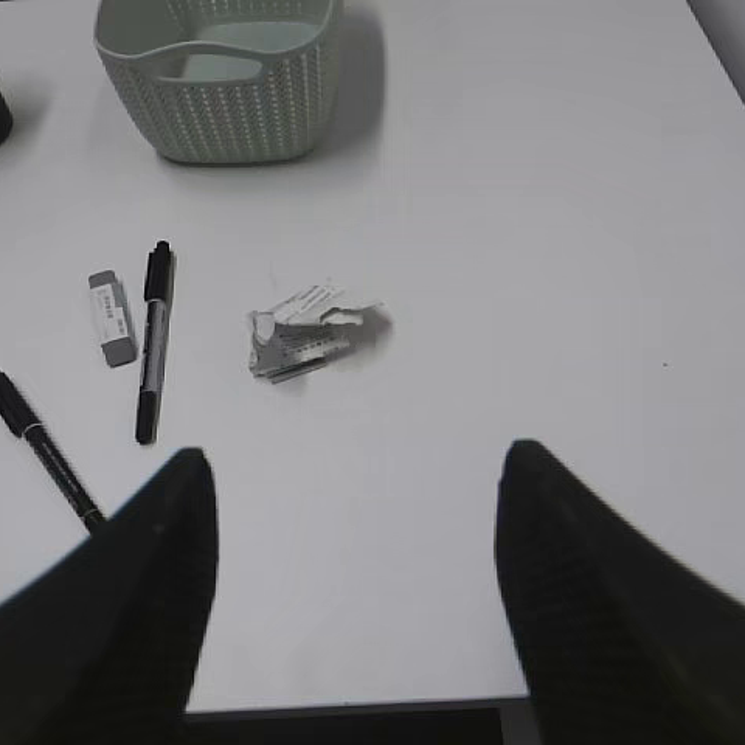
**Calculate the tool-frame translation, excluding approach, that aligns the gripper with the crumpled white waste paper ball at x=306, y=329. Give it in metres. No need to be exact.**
0.02 to the left, 0.09 down

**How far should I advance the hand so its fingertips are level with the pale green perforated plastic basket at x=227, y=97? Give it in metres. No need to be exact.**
0.38

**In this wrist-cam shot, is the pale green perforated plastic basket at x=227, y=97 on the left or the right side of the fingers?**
left

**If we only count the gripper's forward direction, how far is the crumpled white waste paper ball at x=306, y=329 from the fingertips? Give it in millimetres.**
276

